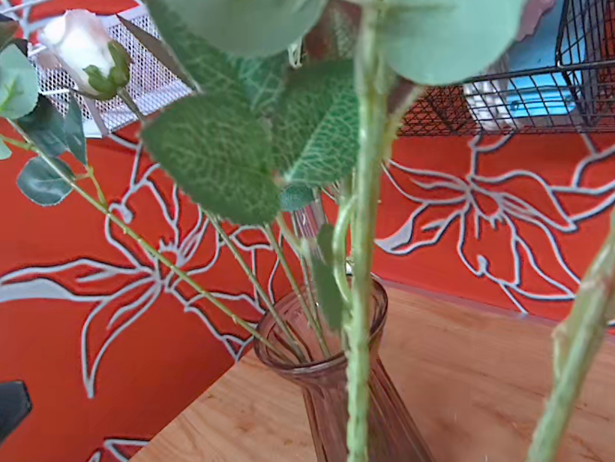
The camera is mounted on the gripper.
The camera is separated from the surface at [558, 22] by 0.316 m.
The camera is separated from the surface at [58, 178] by 0.331 m.
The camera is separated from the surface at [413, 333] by 0.638 m.
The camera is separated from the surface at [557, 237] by 0.540 m.
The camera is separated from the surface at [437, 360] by 0.581 m.
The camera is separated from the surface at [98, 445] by 0.662 m.
